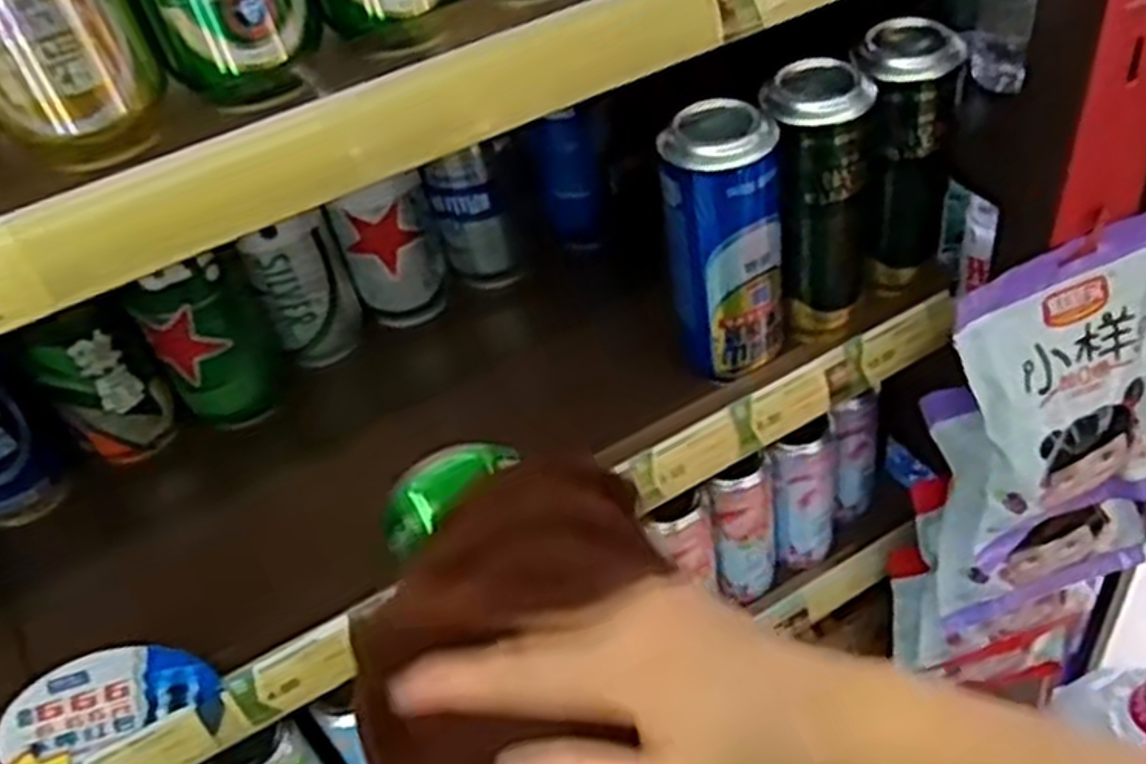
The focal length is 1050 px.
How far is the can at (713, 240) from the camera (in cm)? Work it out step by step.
Endpoints: (716, 97), (727, 381)
Actual span ≈ 16.5 cm
Span in the image = √((727 − 716)² + (381 − 97)²) = 284 px
Depth = focal length × actual span / span in the image = 1050 × 16.5 / 284 = 61.0 cm
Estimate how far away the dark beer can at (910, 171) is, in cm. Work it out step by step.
Endpoints: (910, 16), (910, 285)
Actual span ≈ 16.8 cm
Span in the image = 285 − 16 = 269 px
Depth = focal length × actual span / span in the image = 1050 × 16.8 / 269 = 65.6 cm
